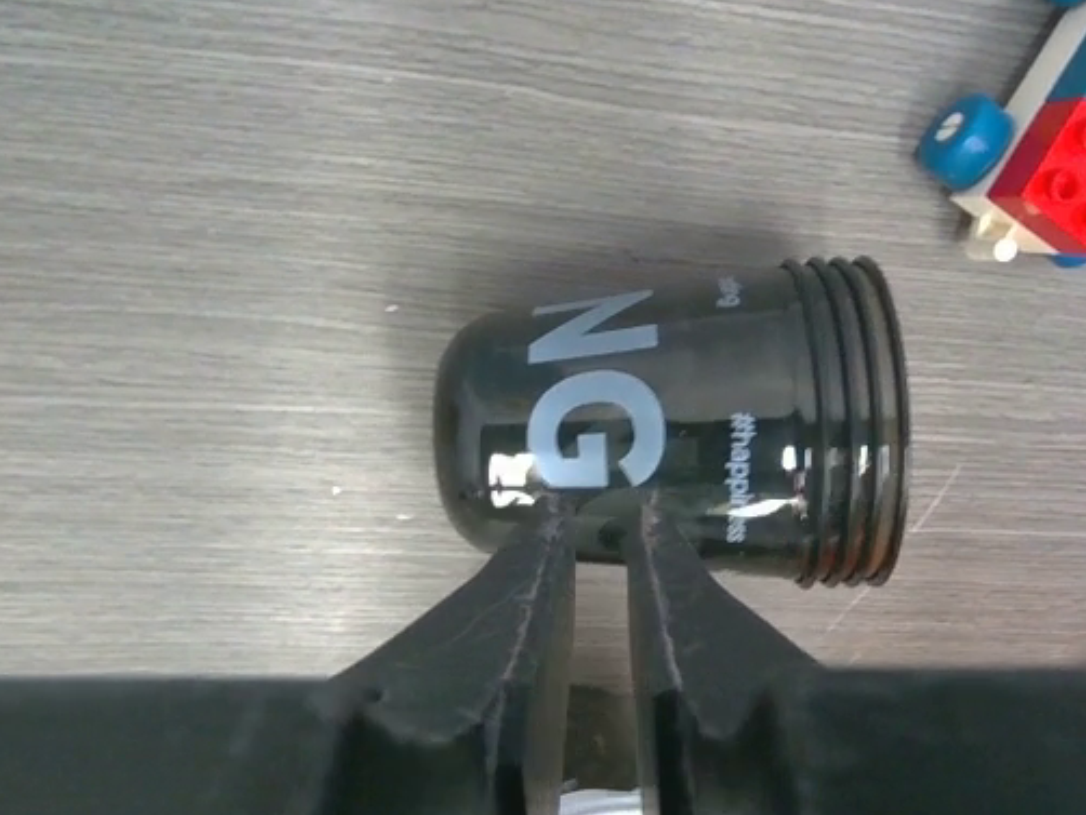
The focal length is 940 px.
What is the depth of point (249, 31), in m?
0.253
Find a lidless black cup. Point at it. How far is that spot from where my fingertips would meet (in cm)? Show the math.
Where the fingertips would meet: pixel (597, 521), depth ≈ 14.9 cm
Lidless black cup: pixel (706, 394), depth ≈ 21.3 cm
Forward = object depth - fingertip depth = 21.3 - 14.9 = 6.4 cm
Right of the fingertips ≈ 2.3 cm
Down from the fingertips ≈ -2.1 cm
Straight-line distance = sqrt(forward^2 + right^2 + down^2) = sqrt(6.4^2 + 2.3^2 + (-2.1)^2) = 7.1 cm
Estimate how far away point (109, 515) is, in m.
0.272
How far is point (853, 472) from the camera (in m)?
0.212
